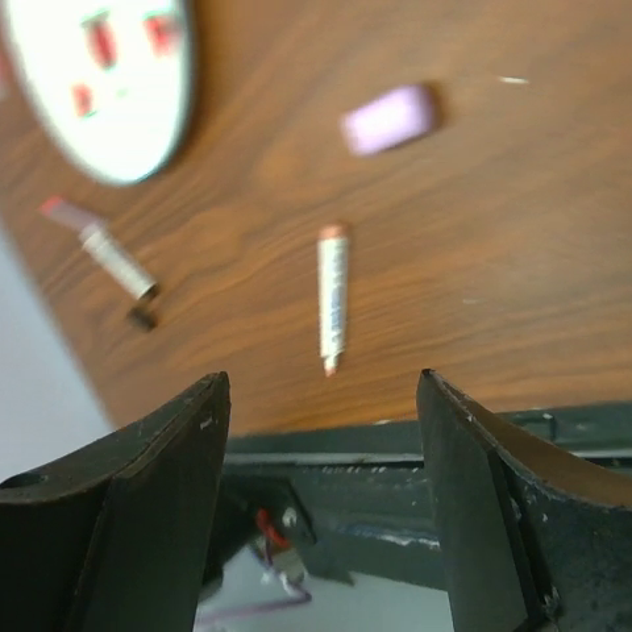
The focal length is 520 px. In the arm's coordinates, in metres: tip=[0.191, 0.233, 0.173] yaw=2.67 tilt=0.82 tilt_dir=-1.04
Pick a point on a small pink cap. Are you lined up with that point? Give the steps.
Small pink cap: pixel (399, 117)
Spot straight below the gripper: (536, 256)
Error right in the image ≈ -0.065 m
Error up in the image ≈ 0.060 m
Image right, in the arm's axes = (cos(yaw), sin(yaw)) = (cos(2.67), sin(2.67)) = (-0.891, 0.454)
Image up, in the arm's axes = (-sin(yaw), cos(yaw)) = (-0.454, -0.891)
Move = error right * image right + error up * image up = -0.065 * (-0.891, 0.454) + 0.060 * (-0.454, -0.891) = (0.031, -0.083) m
Target = tip + move = (0.191, 0.233) + (0.031, -0.083) = (0.222, 0.150) m
Length of the move = sqrt(0.031^2 + (-0.083)^2) = 0.089 m
Lined up (within 0.02 m)? 0.089 >= 0.02, so no
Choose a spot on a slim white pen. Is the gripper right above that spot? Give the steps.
Slim white pen: pixel (332, 236)
Spot straight below the gripper: (536, 256)
Error right in the image ≈ -0.117 m
Error up in the image ≈ -0.011 m, ignoring height (the point only appears above the landing spot because of the viewpoint)
Image right, in the arm's axes = (cos(yaw), sin(yaw)) = (cos(2.67), sin(2.67)) = (-0.891, 0.454)
Image up, in the arm's axes = (-sin(yaw), cos(yaw)) = (-0.454, -0.891)
Move = error right * image right + error up * image up = -0.117 * (-0.891, 0.454) + (-0.011) * (-0.454, -0.891) = (0.109, -0.043) m
Target = tip + move = (0.191, 0.233) + (0.109, -0.043) = (0.300, 0.190) m
Length of the move = sqrt(0.109^2 + (-0.043)^2) = 0.117 m
Lined up (within 0.02 m)? 0.117 >= 0.02, so no
